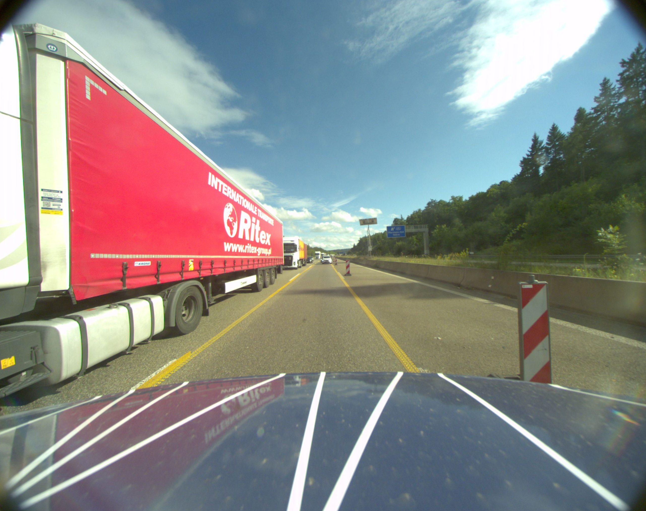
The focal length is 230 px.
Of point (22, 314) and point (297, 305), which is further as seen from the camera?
point (297, 305)

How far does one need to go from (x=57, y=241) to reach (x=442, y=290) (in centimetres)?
1098

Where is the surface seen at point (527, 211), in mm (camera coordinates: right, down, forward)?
(37238, -7923, 41645)

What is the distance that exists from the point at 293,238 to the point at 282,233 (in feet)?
40.3

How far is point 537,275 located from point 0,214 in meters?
10.7

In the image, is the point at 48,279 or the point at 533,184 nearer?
the point at 48,279

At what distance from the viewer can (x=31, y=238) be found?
2.28m

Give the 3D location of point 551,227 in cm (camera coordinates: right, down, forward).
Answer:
(3063, -377, 3070)

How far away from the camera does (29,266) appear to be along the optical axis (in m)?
2.21

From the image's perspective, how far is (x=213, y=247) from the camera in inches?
228

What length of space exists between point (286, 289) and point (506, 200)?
95.6m

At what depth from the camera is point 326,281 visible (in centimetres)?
1431

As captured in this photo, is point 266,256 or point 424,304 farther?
point 266,256

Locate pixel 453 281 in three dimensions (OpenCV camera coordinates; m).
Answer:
(6.22, 1.25, 10.89)

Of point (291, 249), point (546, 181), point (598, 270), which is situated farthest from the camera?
point (546, 181)

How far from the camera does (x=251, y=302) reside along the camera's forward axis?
860 centimetres

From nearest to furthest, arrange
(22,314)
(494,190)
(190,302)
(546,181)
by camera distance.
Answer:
1. (22,314)
2. (190,302)
3. (546,181)
4. (494,190)

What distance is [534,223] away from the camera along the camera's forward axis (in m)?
32.4

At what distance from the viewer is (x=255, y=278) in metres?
9.74

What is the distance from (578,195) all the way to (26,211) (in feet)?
140

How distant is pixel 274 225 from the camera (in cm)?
1330

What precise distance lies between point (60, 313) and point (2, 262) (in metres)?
0.70

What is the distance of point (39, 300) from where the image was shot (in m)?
2.33
